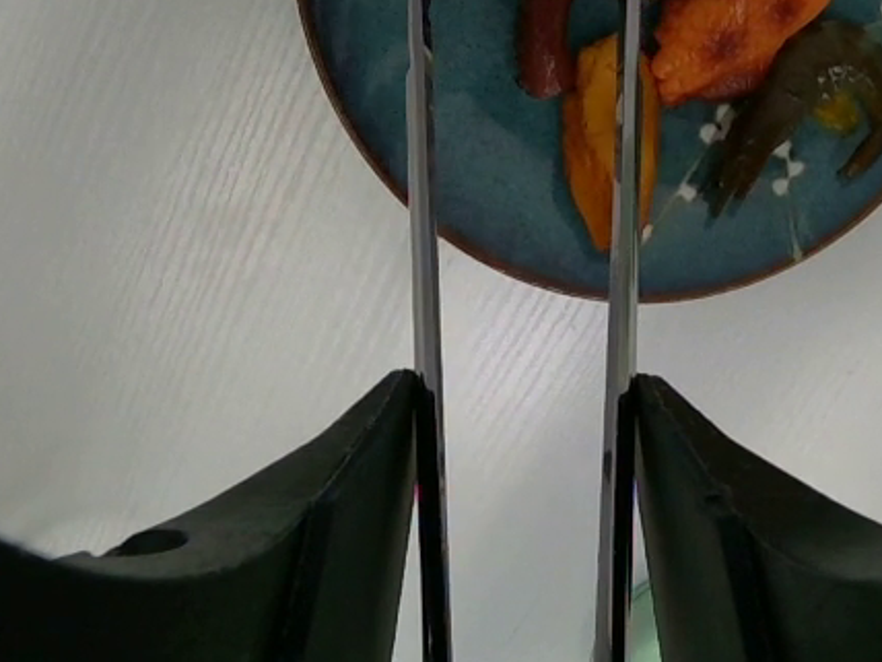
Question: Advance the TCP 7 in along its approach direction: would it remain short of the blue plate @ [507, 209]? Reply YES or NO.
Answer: NO.

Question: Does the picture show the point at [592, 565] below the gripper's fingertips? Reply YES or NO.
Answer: YES.

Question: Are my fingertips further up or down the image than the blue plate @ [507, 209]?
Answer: Down.

